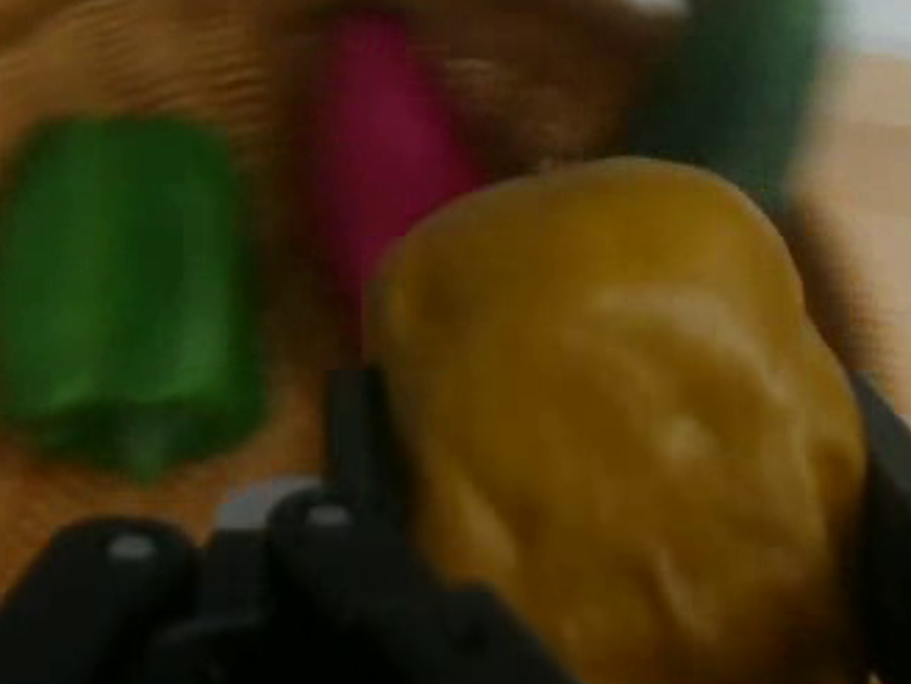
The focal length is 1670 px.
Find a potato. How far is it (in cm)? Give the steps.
Position in the image: (620, 410)
Edges: (398, 433), (862, 433)
Apparent size = 862 − 398 = 464 px
Actual size ≈ 4.4 cm
Depth = focal length × actual size / apparent size = 1670 × 4.4 / 464 = 15.8 cm
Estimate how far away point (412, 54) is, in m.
0.409
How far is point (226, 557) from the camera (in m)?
0.137
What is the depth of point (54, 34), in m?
0.414
